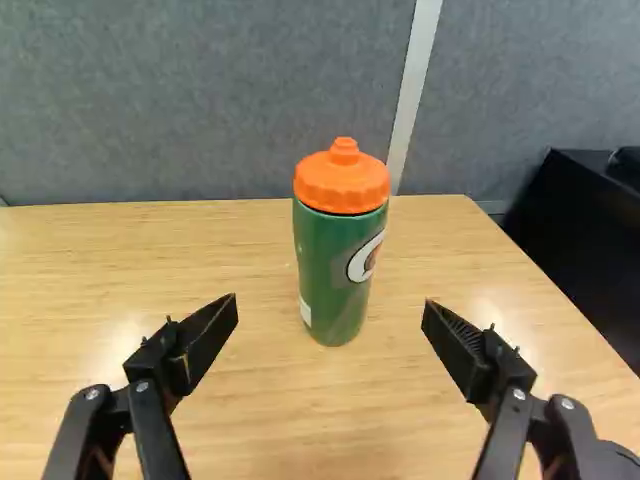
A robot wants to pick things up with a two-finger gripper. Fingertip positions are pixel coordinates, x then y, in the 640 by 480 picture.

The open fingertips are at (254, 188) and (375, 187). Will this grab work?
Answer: No

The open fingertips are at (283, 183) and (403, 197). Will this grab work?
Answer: Yes

